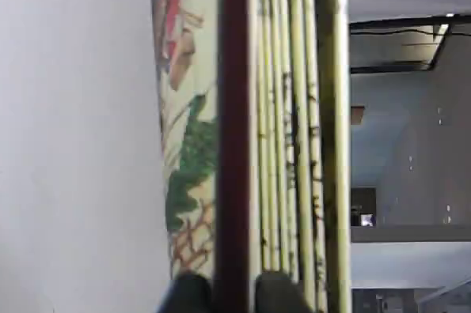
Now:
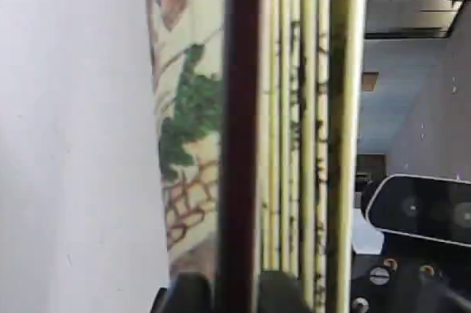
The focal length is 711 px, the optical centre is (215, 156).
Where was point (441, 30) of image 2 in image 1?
[424, 63]
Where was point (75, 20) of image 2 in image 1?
[58, 74]
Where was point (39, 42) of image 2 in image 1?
[22, 98]
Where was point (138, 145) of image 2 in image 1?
[124, 192]
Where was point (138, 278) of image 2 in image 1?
out of view
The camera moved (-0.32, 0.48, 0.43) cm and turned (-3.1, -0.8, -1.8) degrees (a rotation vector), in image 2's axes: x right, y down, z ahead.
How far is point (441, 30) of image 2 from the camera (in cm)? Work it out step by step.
Match in image 1: (424, 63)
Lens distortion: small
Without the rotation = (424, 63) rotated by (3.1, 0.8, 1.8) degrees = (440, 30)
Disparity in x = 440 - 441 = -1 px, too small to triangulate
Depth: about 623.0 cm
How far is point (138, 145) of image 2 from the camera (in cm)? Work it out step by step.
Match in image 1: (124, 192)
Lens distortion: small
Without the rotation = (124, 192) rotated by (3.1, 0.8, 1.8) degrees = (134, 151)
Disparity in y = 151 - 145 = 6 px, too small to triangulate
Depth: about 52.6 cm
